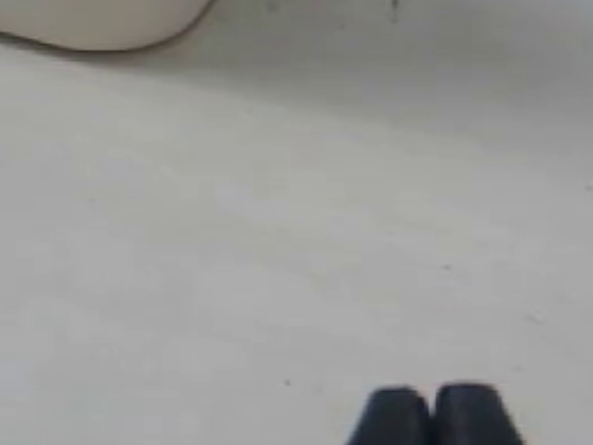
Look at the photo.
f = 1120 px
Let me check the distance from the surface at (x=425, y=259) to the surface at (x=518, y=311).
About 0.038 m.
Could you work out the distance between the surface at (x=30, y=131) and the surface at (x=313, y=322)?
About 0.136 m.
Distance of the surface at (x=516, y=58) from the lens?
About 0.498 m.
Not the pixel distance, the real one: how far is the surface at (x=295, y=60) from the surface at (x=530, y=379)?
About 0.191 m.
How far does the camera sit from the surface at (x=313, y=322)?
About 0.360 m.
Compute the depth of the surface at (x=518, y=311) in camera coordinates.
About 0.372 m.
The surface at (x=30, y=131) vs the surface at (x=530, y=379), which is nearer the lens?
The surface at (x=530, y=379).
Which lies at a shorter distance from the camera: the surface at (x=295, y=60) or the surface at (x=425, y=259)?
The surface at (x=425, y=259).
